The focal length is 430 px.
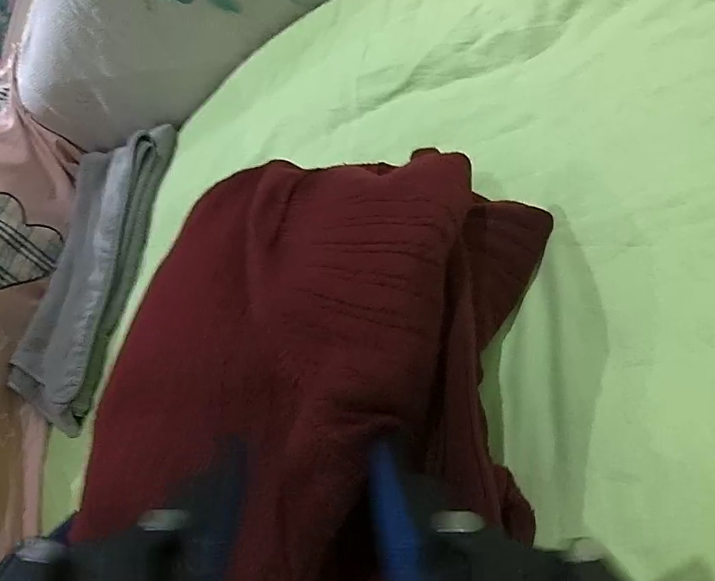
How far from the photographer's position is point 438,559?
0.07 metres

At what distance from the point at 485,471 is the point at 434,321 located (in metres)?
0.05

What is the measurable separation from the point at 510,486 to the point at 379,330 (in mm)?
69

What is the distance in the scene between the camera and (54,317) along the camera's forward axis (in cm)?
59.0

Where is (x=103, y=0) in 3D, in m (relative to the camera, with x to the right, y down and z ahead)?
(-0.312, -0.397, 0.385)

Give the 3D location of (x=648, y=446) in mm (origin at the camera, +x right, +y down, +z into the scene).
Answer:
(93, 45, 103)

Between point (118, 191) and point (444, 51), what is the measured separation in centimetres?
49.8

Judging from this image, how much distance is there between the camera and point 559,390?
13.7 centimetres

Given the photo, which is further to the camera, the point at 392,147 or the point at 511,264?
the point at 392,147

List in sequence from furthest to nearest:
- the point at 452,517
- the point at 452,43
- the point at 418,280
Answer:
the point at 452,43 → the point at 418,280 → the point at 452,517

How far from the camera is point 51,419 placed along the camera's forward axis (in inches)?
20.68

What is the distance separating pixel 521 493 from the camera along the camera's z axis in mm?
125

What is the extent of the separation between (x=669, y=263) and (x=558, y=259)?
5.0cm

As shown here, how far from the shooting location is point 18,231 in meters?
0.57

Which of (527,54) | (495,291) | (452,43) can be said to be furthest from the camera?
(452,43)

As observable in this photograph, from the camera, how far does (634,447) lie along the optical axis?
0.11 m

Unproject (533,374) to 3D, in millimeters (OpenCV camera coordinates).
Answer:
(67, 30, 148)

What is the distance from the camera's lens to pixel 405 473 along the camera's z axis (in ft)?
0.30

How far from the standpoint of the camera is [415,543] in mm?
69

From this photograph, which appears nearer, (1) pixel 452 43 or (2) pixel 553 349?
(2) pixel 553 349

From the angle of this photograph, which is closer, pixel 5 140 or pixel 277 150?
pixel 277 150

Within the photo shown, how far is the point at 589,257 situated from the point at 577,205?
2.7 cm

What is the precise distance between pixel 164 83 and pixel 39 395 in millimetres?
539
